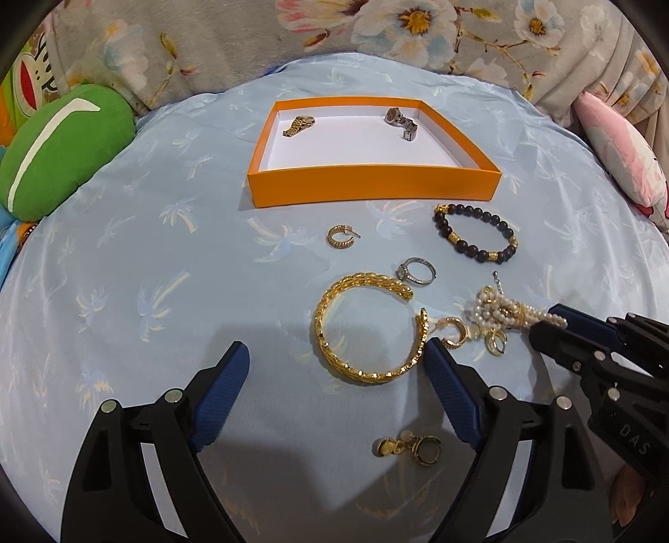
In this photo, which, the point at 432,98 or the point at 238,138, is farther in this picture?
the point at 432,98

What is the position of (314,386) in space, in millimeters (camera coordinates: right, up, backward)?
(-9, -53, -110)

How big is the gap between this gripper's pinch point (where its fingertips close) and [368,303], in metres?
0.027

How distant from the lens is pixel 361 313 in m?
0.134

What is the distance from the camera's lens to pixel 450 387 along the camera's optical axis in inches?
3.24

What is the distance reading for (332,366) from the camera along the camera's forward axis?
11.5cm

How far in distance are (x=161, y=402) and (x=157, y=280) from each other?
11.3 centimetres

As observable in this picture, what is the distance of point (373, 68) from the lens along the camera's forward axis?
0.358 meters

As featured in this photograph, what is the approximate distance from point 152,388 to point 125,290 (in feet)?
0.272

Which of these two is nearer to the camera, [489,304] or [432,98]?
[489,304]

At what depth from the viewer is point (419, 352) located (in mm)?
117

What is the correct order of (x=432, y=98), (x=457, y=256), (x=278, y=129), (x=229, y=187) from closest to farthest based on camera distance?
(x=457, y=256) → (x=229, y=187) → (x=278, y=129) → (x=432, y=98)

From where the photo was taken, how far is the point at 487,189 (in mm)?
186

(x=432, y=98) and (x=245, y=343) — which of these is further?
(x=432, y=98)

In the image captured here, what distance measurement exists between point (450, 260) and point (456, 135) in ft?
0.561

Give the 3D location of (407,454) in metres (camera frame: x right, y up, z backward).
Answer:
(0.032, -0.081, -0.089)

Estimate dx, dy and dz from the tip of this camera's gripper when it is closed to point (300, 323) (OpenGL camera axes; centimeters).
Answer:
(-1.7, 0.7, 0.0)

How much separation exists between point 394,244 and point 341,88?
334mm

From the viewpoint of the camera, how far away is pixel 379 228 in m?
0.174

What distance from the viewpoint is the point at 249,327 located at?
0.424 feet

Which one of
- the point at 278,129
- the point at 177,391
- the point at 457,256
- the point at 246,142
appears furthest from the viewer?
the point at 278,129

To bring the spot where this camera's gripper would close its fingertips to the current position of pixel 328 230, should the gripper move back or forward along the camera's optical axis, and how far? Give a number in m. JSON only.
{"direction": "forward", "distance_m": 0.042}

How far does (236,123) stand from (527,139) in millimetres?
454

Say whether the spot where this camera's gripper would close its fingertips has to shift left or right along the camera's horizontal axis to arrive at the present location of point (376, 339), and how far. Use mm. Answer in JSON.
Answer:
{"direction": "right", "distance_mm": 21}

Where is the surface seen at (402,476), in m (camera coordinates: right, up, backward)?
(0.029, -0.089, -0.083)

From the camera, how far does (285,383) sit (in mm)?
111

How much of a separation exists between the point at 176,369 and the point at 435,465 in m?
0.137
